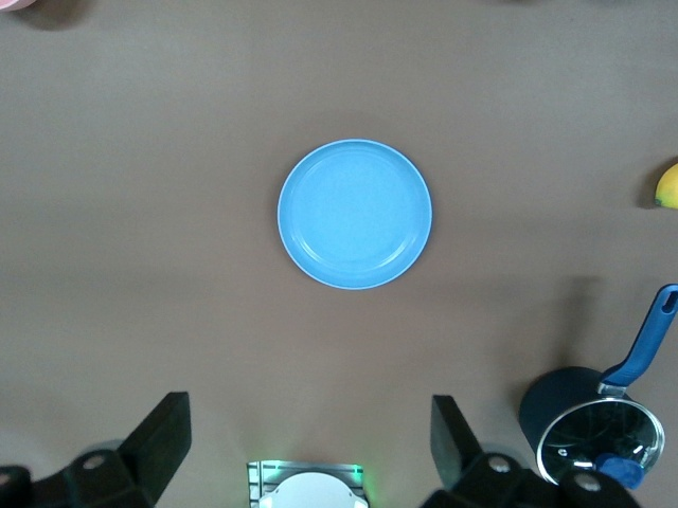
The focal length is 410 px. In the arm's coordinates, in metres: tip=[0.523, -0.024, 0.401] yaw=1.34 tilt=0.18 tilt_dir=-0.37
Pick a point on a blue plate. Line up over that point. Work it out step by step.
Blue plate: pixel (354, 206)
Where the gripper would land: (337, 213)
Offset right in the picture: about 0.022 m
Offset up in the picture: about 0.008 m
Picture right, in the arm's axes = (cos(yaw), sin(yaw)) = (cos(1.34), sin(1.34)) = (0.229, 0.973)
Picture up, in the arm's axes = (-sin(yaw), cos(yaw)) = (-0.973, 0.229)
Move = offset right * picture right + offset up * picture up = 0.022 * (0.229, 0.973) + 0.008 * (-0.973, 0.229) = (-0.003, 0.023) m
New position = tip + move = (0.523, -0.024) + (-0.003, 0.023) = (0.520, -0.001) m
Distance to move = sqrt((-0.003)^2 + 0.023^2) = 0.023 m
Lined up already (within 0.02 m)? 0.023 >= 0.02, so no
